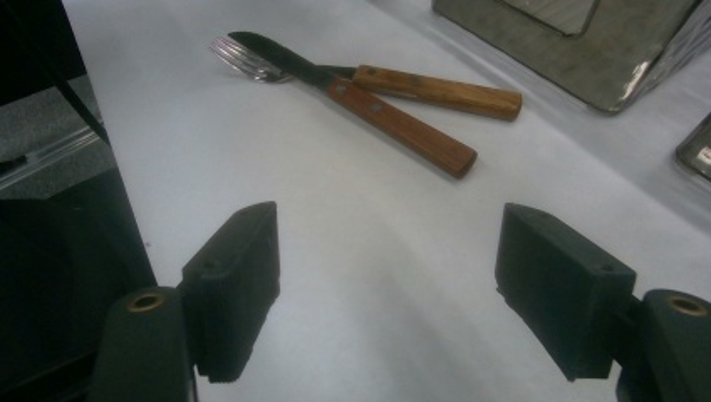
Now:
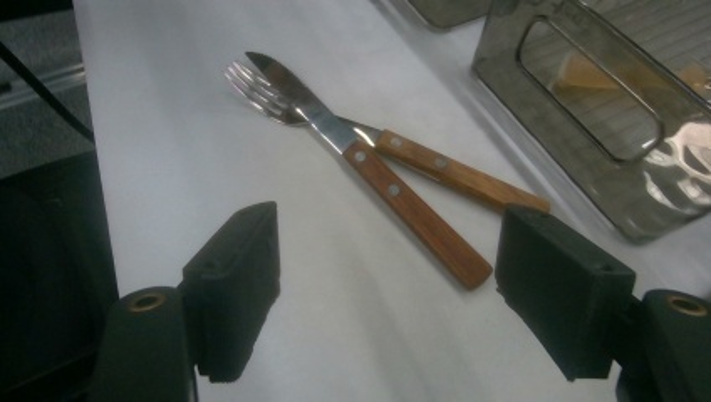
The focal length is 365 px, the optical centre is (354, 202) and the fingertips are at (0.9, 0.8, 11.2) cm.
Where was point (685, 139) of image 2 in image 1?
out of view
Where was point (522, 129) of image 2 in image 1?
[487, 46]
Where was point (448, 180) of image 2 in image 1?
[424, 93]
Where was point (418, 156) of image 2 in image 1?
[393, 80]
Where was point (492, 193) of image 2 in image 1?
[465, 95]
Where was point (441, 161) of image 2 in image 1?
[415, 79]
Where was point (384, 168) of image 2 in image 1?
[365, 94]
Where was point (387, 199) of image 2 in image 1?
[370, 117]
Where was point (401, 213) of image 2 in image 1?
[385, 125]
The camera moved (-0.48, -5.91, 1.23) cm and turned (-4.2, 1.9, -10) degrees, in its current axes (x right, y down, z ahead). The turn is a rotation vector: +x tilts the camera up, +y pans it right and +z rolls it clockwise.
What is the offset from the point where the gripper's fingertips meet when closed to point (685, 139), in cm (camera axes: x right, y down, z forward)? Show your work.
In image 1: out of view, so can't triangulate
Depth by eye: about 14.1 cm
Right of the camera = (x - centre x) * depth / focal length = (685 - 354) * 14.1 / 365 = 12.8 cm
Down from the camera = (y - centre y) * depth / focal length = (139 - 202) * 14.1 / 365 = -2.4 cm
From the fingertips = (right, down, depth) - fingertips = (12.8, -2.4, 14.1) - (0.9, 0.8, 11.2) = (11.9, -3.2, 2.9) cm
Between the fingers? no
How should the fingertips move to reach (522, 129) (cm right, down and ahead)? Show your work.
In image 1: (487, 46)
Lens distortion: small
Corrected for the turn = (487, 46) rotated by (4.2, -1.9, 10) degrees = (505, 41)
Shift in y = 41 - 129 = -88 px
Pixels from centre = 41 - 202 = -161 px
Depth = (focal length * move down - pixels from centre * move ahead) / shift = (365 * (-5.91) - (-161) * 1.23) / (-88) = (-2157.15 - (-198.03)) / (-88) = -1959.12 / (-88) = 22.3 cm
Right of the camera = (x - centre x) * depth / focal length = (522 - 354) * 22.3 / 365 = 10.3 cm
Down from the camera = (y - centre y) * depth / focal length = (129 - 202) * 22.3 / 365 = -4.5 cm
From the fingertips = (right, down, depth) - fingertips = (10.3, -4.5, 22.3) - (0.9, 0.8, 11.2) = (9.4, -5.3, 11.1) cm
Between the fingers? no
